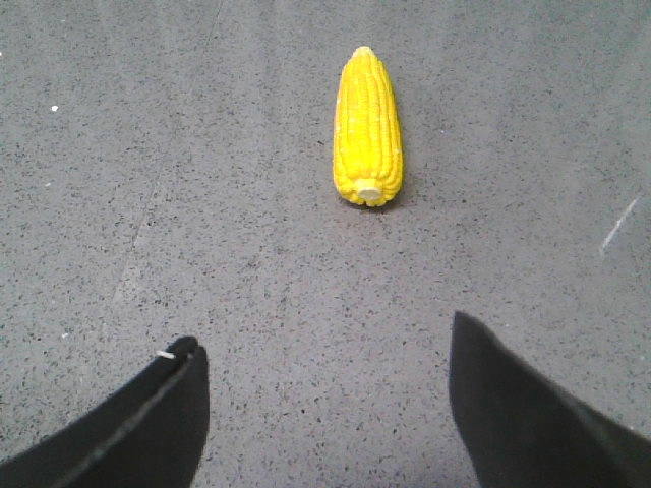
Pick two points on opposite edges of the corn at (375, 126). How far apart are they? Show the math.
Physical size ≈ 4.8 cm
Edge pixels: (335, 126), (399, 126)
Size in the image = 399 − 335 = 64 px
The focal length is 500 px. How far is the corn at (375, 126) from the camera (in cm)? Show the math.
Depth = focal length × physical size ÷ size in the image = 500 × 4.8 ÷ 64 = 37.5 cm
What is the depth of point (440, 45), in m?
0.52
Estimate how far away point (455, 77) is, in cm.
48.2
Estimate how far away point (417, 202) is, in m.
0.38
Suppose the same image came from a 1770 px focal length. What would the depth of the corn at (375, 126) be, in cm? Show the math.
Depth = focal length × physical size ÷ size in the image = 1770 × 4.8 ÷ 64 = 132.8 cm
